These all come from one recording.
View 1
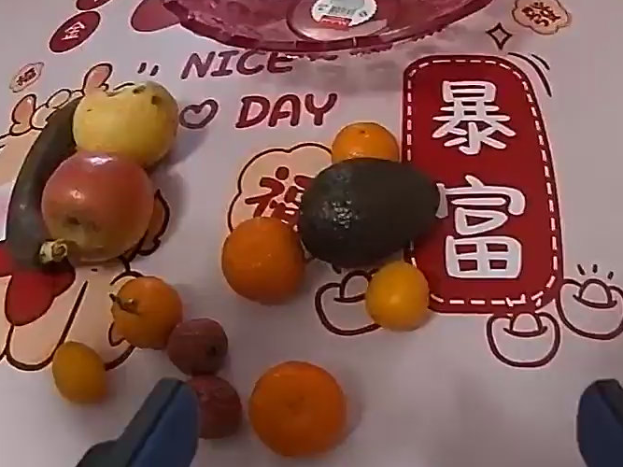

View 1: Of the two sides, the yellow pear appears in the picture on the left.
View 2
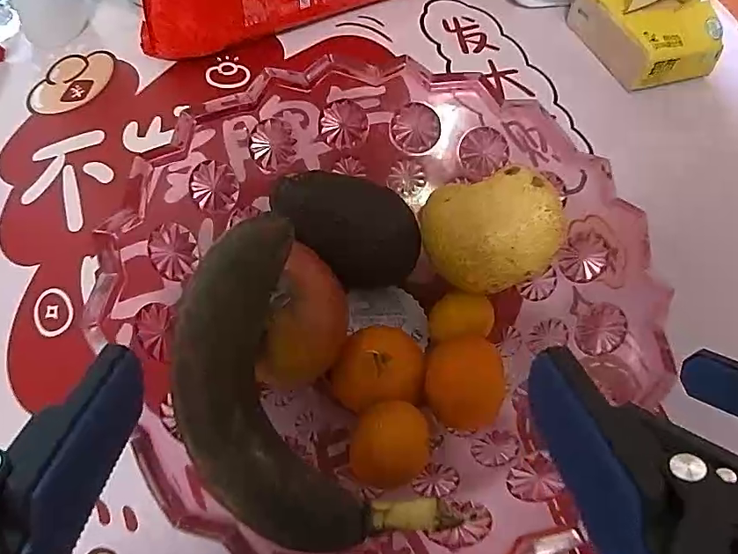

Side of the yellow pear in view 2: right.
